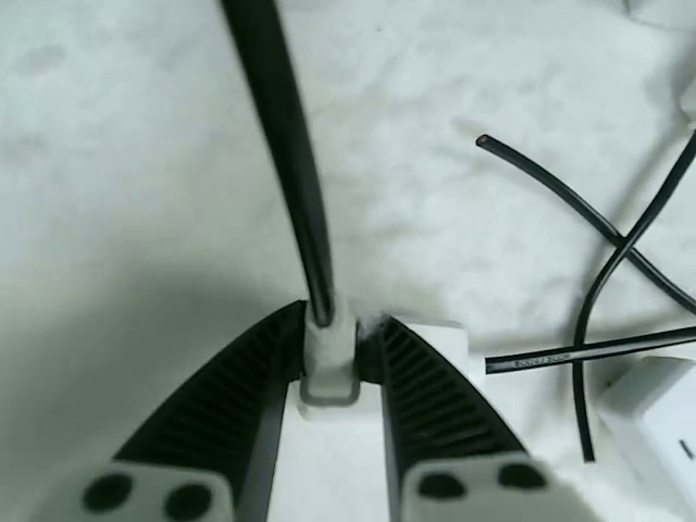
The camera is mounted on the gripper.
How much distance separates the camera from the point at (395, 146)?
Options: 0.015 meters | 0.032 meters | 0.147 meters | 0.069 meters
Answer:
0.147 meters
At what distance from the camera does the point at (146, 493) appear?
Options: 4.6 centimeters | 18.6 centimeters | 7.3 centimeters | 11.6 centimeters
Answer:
7.3 centimeters
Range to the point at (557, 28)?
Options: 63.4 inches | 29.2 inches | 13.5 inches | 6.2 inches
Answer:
6.2 inches
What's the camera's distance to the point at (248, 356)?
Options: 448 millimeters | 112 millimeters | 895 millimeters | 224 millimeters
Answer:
112 millimeters
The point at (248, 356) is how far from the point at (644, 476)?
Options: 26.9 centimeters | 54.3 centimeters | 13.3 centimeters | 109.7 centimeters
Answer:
13.3 centimeters
